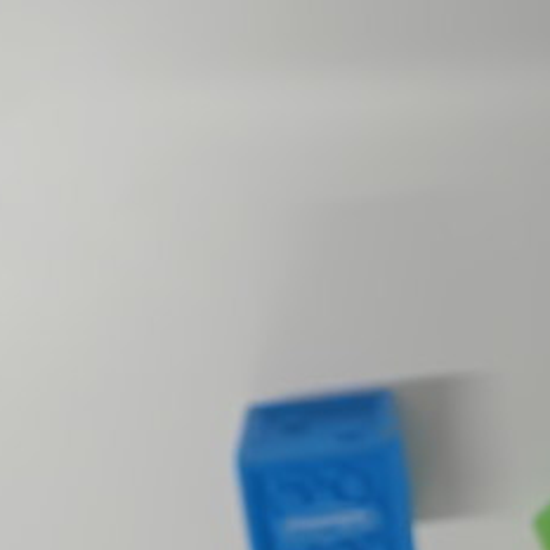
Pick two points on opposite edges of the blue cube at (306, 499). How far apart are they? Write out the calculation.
Actual size ~ 5.3 cm
Endpoints: (245, 506), (409, 488)
Size in pixels = sqrt((409 - 245)**2 + (506 - 488)**2) = 165 px
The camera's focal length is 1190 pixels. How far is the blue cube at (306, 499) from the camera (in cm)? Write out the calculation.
Depth = focal length * actual size / size in pixels = 1190 * 5.3 / 165 = 38.2 cm
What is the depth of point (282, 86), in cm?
40.0
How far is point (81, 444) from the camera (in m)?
0.433
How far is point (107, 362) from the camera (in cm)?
42.6
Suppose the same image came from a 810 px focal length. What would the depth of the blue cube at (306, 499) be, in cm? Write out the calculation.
Depth = focal length * actual size / size in pixels = 810 * 5.3 / 165 = 26.0 cm
